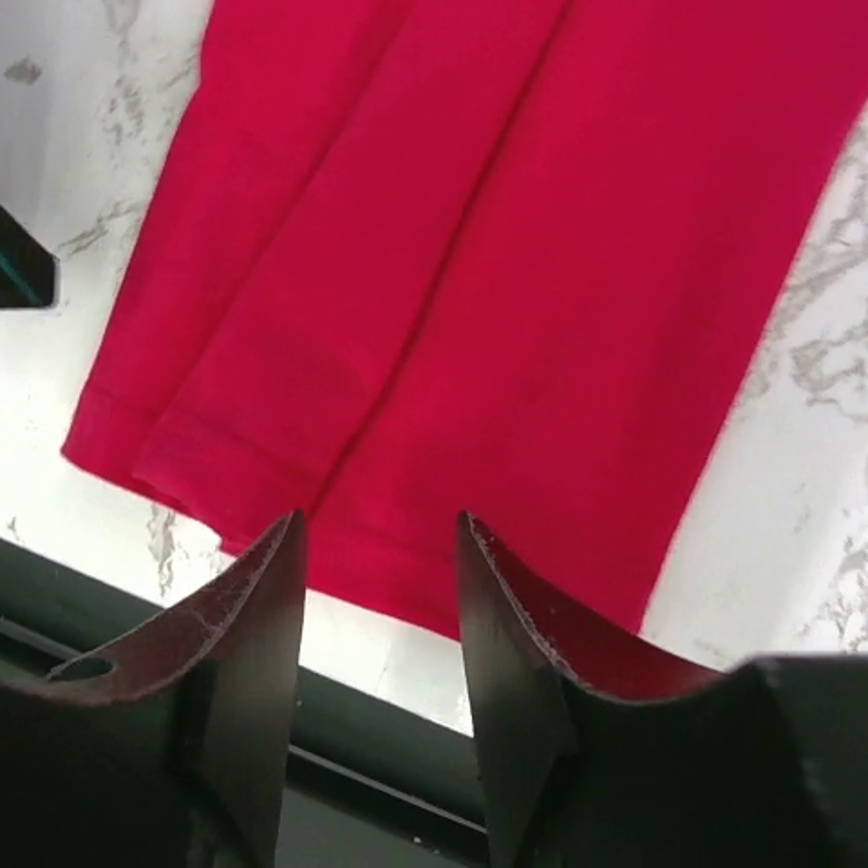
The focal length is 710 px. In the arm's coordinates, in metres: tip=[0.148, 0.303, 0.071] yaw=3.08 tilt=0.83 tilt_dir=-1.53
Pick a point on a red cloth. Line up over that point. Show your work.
Red cloth: at (501, 311)
Where the gripper would land: (402, 500)
Offset right in the image ≈ 0.029 m
Offset up in the image ≈ 0.054 m
Image right, in the arm's axes = (cos(yaw), sin(yaw)) = (cos(3.08), sin(3.08)) = (-0.998, 0.062)
Image up, in the arm's axes = (-sin(yaw), cos(yaw)) = (-0.062, -0.998)
Move = offset right × image right + offset up × image up = 0.029 × (-0.998, 0.062) + 0.054 × (-0.062, -0.998) = (-0.032, -0.052) m
Goal = tip + move = (0.148, 0.303) + (-0.032, -0.052) = (0.116, 0.251) m
Length of the move = √((-0.032)² + (-0.052)²) = 0.061 m
Lined up already (within 0.02 m)? 0.061 ≥ 0.02, so no
